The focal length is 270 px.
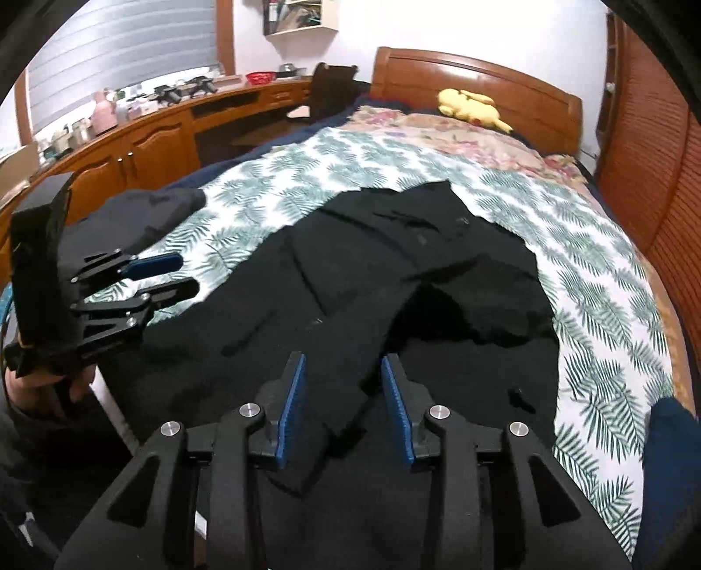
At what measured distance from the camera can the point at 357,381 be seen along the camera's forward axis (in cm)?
20.9

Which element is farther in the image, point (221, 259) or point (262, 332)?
point (221, 259)

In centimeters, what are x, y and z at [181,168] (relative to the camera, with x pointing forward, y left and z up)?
(105.8, 79.7, 60.0)

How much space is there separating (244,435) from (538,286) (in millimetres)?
432

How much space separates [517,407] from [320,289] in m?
0.270

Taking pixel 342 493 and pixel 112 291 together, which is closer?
pixel 342 493

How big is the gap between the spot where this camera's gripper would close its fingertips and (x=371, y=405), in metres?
0.133

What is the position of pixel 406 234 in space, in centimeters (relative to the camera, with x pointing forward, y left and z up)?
(44.7, -11.0, 9.5)

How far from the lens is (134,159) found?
80.3cm

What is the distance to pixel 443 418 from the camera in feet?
0.233

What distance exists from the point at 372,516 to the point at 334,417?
3.73 inches

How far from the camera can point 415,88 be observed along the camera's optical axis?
4.602ft

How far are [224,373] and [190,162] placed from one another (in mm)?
1292

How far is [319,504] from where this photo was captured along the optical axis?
0.165 metres

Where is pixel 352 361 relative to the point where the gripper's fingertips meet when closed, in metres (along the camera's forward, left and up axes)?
(0.093, -0.008, -0.024)

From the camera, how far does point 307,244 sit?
1.324 ft

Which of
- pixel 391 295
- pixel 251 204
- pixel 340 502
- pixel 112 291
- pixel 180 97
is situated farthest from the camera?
pixel 180 97

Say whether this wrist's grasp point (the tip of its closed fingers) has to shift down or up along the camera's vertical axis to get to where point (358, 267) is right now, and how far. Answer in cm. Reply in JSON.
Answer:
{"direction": "up", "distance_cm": 6.8}

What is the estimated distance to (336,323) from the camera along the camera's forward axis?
265 mm

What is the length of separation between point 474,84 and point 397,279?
5.755ft

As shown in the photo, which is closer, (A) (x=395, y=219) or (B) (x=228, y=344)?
(B) (x=228, y=344)

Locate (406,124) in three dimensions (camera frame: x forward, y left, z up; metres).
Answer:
(1.249, -0.352, 0.909)

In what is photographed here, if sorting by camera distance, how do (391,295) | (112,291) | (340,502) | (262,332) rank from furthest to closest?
(112,291), (262,332), (391,295), (340,502)

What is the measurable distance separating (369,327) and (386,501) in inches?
6.16

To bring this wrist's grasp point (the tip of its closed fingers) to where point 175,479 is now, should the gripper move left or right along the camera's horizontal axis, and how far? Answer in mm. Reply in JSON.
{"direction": "left", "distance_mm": 44}

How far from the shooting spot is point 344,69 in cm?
113.8

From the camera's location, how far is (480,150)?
104.0 cm
